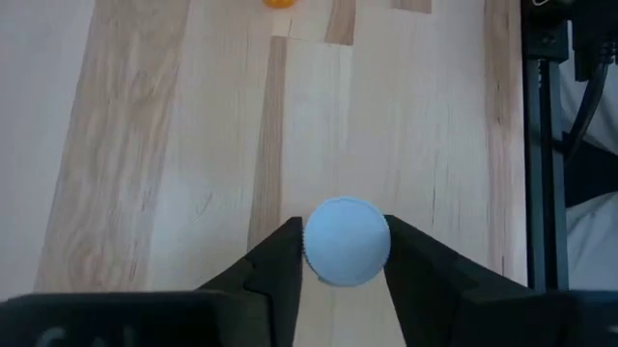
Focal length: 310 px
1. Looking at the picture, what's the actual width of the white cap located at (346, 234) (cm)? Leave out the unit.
2.5
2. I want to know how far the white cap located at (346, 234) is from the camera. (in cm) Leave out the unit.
9.1
